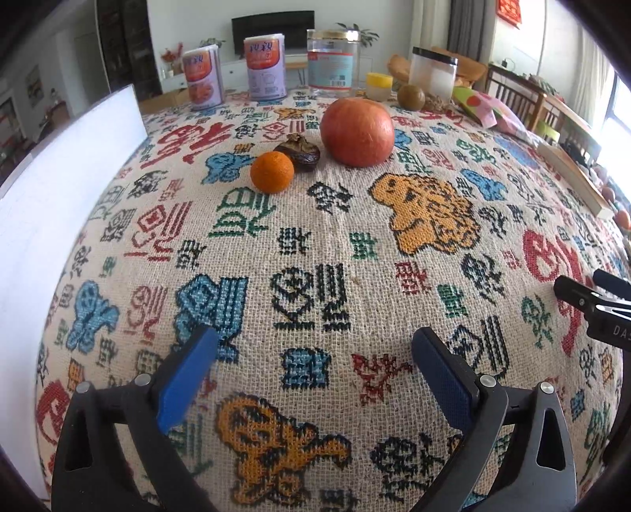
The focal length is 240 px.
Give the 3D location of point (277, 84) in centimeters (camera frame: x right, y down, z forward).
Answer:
(-5.6, -28.7, 31.7)

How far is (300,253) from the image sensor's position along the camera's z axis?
14.5cm

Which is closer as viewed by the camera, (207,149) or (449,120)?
(207,149)

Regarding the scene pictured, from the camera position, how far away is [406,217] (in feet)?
0.53

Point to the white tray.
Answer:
[59, 205]

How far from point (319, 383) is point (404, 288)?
0.07m

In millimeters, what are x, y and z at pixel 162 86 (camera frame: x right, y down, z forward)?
(-1731, -2025, 1867)

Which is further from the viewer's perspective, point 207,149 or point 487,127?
point 487,127

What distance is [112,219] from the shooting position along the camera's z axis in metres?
0.17

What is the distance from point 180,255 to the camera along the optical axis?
5.71 inches

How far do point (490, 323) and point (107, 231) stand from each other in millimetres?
303

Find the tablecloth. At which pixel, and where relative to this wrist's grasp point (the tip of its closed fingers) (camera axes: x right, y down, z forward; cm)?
(355,244), offset (2.7, -4.5, 1.9)

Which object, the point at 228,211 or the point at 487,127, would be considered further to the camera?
the point at 487,127

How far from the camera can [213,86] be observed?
31.5 centimetres

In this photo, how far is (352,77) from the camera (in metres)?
0.32

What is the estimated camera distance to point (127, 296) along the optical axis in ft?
0.41

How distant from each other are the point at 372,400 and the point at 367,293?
0.186 feet

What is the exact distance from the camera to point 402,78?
1.33 m

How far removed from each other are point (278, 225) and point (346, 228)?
4.5 cm
